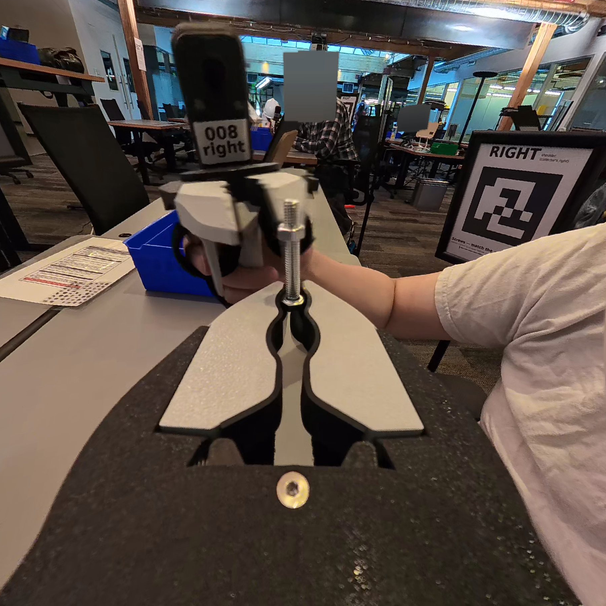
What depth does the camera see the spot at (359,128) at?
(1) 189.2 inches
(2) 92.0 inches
(2)
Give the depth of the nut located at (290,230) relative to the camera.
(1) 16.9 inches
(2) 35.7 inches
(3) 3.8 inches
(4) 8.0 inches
(3)
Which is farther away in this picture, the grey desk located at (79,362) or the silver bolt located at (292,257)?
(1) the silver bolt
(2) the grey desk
(2)
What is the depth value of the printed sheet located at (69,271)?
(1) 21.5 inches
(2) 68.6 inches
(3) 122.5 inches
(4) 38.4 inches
(1)
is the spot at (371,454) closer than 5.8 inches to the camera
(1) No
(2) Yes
(2)
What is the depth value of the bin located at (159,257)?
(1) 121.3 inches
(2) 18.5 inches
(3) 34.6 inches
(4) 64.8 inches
(2)
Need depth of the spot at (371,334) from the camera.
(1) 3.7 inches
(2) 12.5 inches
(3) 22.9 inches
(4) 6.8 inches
(1)
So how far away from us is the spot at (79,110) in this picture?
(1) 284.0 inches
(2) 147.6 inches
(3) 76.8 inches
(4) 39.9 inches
(4)
